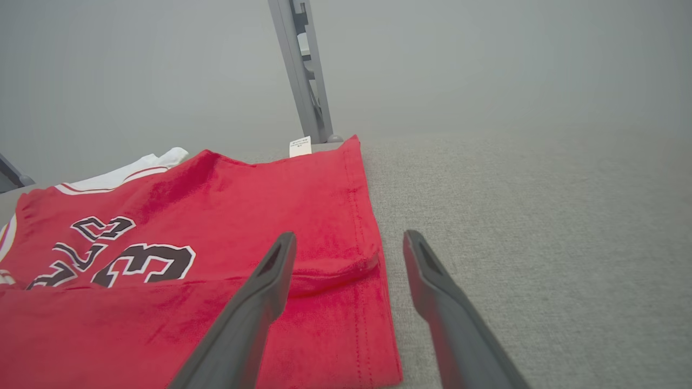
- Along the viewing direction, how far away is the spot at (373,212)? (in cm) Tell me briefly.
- 21.9cm from the camera.
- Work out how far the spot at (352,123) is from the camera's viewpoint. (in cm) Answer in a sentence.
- I'd estimate 61.3cm.
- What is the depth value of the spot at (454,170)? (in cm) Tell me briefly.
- Estimated at 25.6cm.
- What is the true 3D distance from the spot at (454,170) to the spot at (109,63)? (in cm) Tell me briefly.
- Somewhere around 74.6cm.
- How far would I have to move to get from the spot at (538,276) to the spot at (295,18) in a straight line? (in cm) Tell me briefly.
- Straight line: 55.0cm.
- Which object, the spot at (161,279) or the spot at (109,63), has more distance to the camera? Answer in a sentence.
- It's the spot at (109,63).
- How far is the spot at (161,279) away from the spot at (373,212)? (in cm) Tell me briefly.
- 16.1cm or so.
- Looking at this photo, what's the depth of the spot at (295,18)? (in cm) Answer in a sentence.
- It's 49.8cm away.
